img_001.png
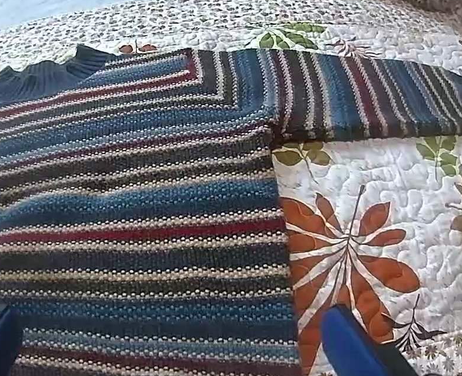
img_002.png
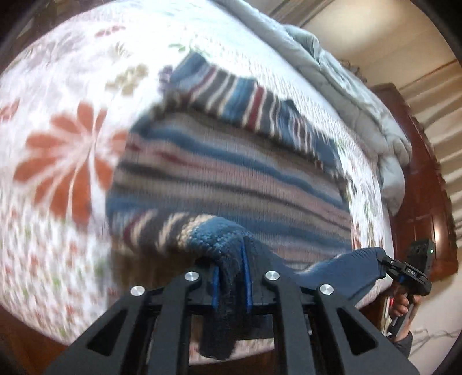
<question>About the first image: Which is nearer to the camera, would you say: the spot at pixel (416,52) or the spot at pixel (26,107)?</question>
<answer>The spot at pixel (26,107)</answer>
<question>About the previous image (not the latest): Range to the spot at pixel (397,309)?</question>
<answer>27.1 centimeters</answer>
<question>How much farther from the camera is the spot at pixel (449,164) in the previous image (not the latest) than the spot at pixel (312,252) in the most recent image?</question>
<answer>8.5 centimeters</answer>
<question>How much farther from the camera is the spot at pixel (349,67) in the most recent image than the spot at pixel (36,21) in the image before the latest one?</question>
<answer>58.8 centimeters</answer>
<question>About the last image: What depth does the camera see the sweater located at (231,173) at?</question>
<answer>23.6 centimeters</answer>
